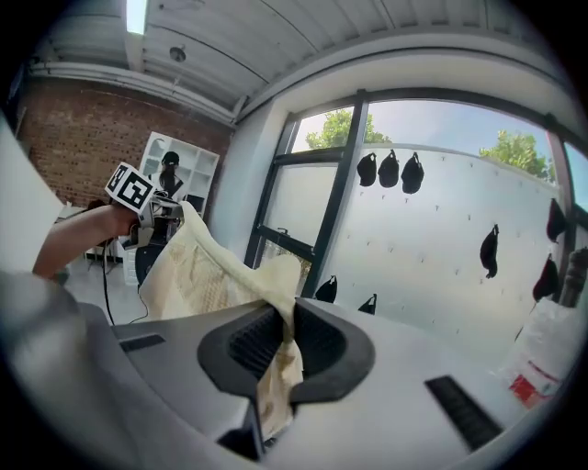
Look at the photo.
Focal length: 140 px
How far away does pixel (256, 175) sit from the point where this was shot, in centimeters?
145.5 centimeters

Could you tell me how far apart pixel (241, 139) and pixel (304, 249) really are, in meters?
1.796 meters

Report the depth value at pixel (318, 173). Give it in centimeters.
115.9 centimeters

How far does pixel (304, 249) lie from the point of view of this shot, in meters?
1.096 meters

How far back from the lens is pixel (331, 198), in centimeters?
97.0 centimeters

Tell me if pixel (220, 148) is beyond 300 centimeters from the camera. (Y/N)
N

